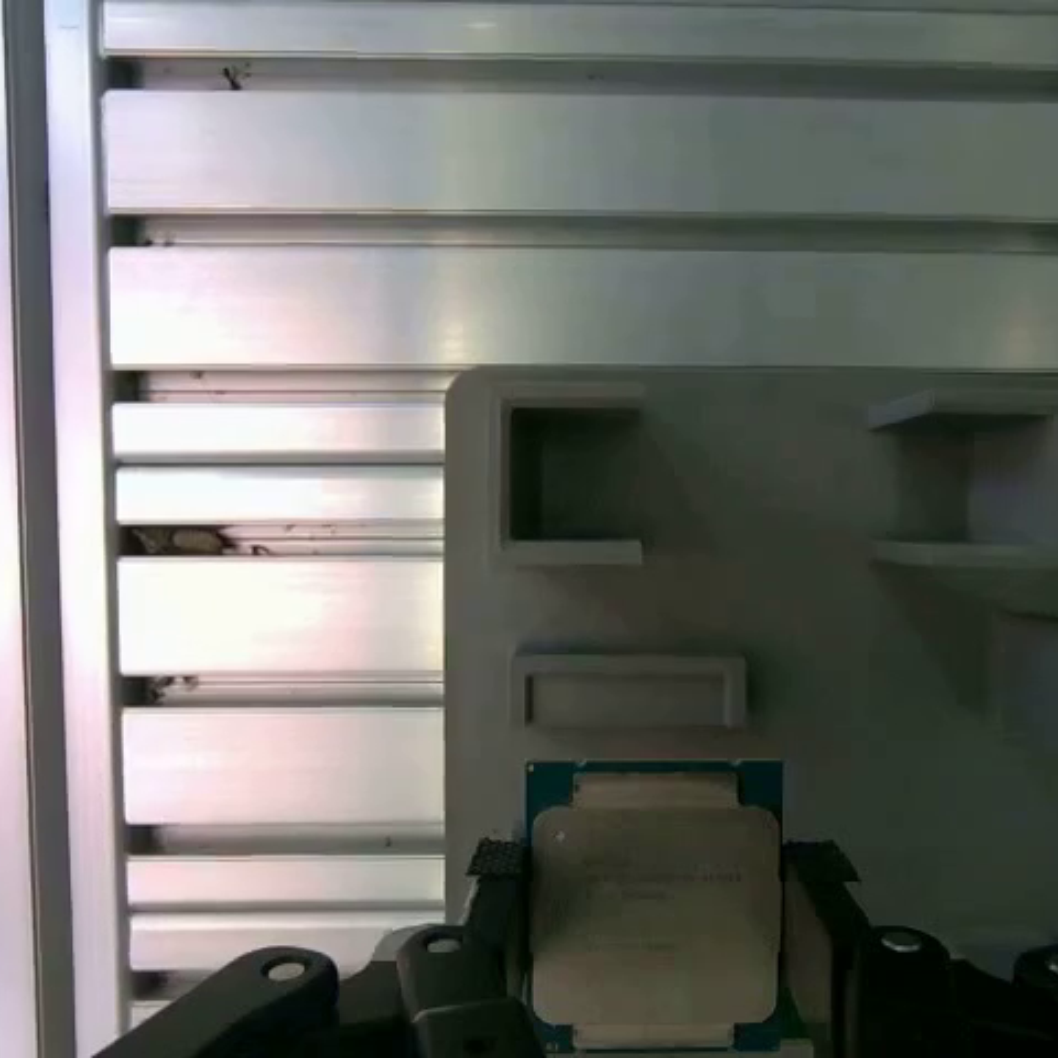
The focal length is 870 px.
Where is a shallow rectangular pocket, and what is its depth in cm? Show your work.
Pixel: (627, 691)
Opposite edges: (510, 691), (746, 691)
Span in the image = 746 - 510 = 236 px
Real span ≈ 5.7 cm
Distance from the camera = focal length * real span / span in the image = 870 * 5.7 / 236 = 21.0 cm
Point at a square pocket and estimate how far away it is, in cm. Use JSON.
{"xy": [571, 483], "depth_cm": 22.1}
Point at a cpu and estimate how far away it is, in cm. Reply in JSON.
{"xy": [653, 909], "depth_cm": 14.2}
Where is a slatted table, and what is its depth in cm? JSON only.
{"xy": [671, 155], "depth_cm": 22.4}
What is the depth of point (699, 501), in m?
0.22
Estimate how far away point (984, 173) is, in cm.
22.6
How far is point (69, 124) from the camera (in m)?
0.22
